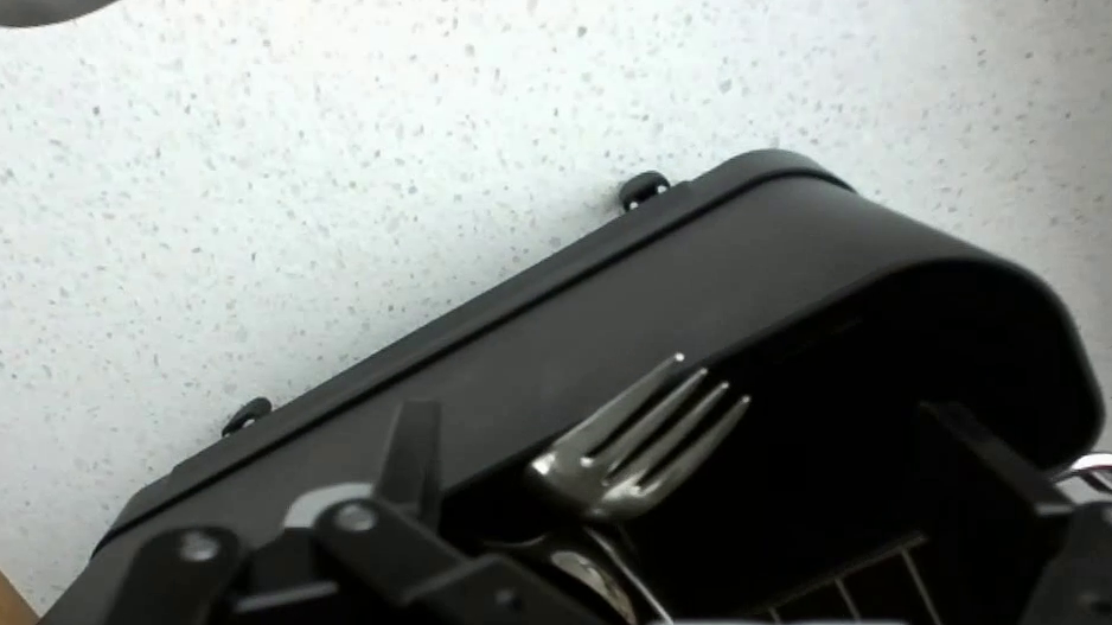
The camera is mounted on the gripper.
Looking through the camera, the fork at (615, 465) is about 18 cm away.
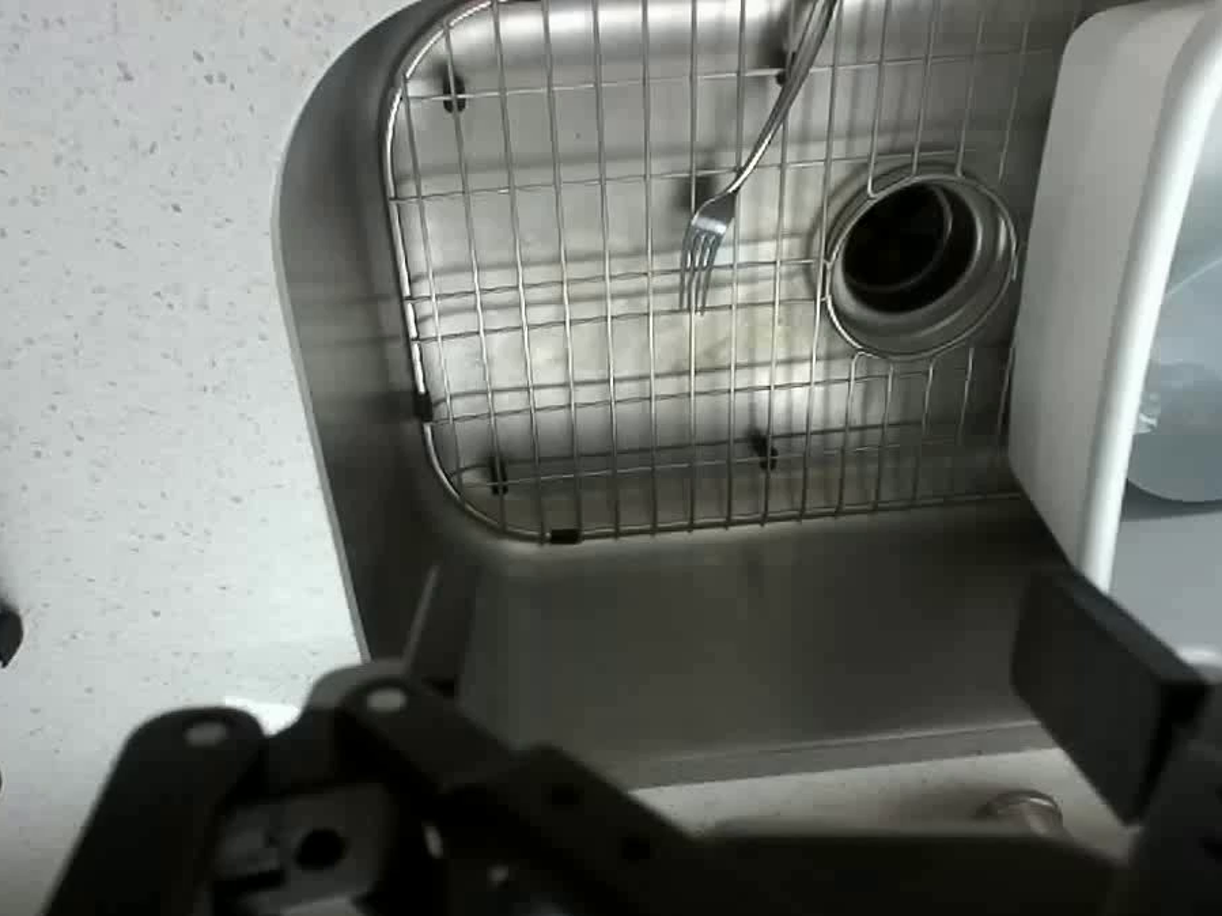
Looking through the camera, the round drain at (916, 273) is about 65 cm away.
